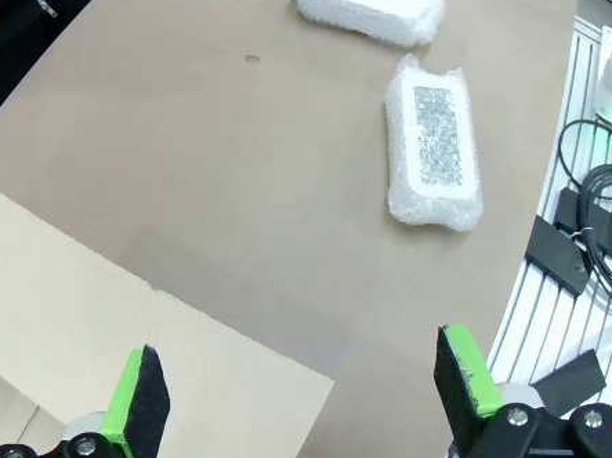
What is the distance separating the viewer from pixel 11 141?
0.482 meters

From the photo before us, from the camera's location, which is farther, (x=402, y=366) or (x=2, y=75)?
(x=2, y=75)

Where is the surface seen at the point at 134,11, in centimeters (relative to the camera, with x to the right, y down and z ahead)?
(-21.1, -27.1, 55.4)

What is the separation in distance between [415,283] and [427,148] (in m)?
0.131

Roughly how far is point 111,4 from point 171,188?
28.0cm

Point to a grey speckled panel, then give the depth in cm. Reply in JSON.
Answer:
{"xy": [435, 144], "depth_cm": 46.6}

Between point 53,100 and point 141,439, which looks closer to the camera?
point 141,439

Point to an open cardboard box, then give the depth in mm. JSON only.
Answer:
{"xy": [108, 353], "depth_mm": 320}

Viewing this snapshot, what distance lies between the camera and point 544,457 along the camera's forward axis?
0.091m

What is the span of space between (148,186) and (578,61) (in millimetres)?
766

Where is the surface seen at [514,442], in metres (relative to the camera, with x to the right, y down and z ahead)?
(0.041, 0.041, 0.085)

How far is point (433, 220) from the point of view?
46.9 centimetres

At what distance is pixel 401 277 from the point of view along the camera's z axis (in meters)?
0.477

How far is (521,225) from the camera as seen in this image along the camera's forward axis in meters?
0.510

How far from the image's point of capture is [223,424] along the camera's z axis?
1.033 ft

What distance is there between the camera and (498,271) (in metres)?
0.490

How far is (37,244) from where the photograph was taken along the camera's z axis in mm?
339

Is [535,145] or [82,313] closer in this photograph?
[82,313]

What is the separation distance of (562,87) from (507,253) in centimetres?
26.1
